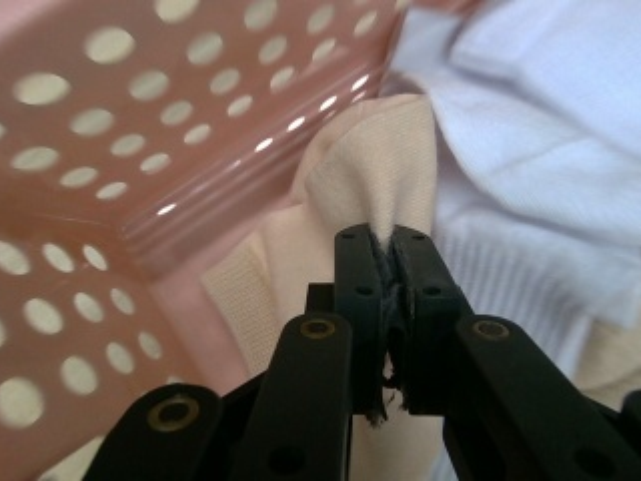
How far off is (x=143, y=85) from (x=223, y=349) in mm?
86

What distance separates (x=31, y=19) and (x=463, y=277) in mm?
110

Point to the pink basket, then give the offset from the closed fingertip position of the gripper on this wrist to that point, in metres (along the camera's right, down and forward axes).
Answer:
(69, 151), offset (-0.074, -0.028, -0.009)

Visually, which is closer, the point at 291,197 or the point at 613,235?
the point at 613,235

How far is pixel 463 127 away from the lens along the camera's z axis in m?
0.120

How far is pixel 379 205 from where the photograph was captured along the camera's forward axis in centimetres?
10.4

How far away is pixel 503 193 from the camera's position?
11.3cm

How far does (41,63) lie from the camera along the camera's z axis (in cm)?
8.0

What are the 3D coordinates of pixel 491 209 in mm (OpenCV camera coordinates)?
(46, -8, 116)

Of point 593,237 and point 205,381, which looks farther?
point 205,381

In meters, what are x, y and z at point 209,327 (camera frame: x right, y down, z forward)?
(-0.037, 0.029, 0.147)

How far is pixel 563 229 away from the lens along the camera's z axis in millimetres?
106

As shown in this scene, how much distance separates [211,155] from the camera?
0.474 feet

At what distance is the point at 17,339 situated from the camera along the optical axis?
0.288ft

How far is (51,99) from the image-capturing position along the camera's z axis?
0.288 ft

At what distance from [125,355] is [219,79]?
0.075 meters

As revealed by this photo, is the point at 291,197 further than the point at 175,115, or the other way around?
the point at 291,197

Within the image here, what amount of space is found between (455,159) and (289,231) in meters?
0.050
